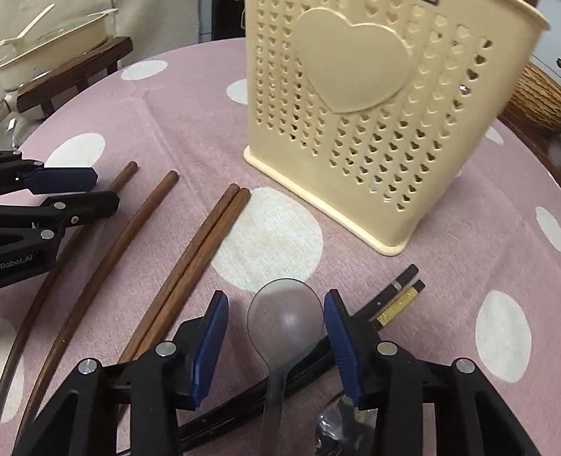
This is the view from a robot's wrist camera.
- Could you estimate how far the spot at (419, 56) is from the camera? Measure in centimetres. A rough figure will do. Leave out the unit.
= 8
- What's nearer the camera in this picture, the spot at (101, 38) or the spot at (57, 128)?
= spot at (57, 128)
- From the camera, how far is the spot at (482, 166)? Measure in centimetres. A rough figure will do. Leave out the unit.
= 24
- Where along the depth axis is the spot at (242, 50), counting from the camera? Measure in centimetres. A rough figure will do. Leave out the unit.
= 35
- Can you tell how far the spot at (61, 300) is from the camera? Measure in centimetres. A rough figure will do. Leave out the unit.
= 12
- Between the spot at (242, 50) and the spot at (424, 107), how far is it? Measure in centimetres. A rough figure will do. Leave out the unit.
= 36
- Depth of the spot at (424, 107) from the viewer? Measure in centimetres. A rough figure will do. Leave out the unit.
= 9
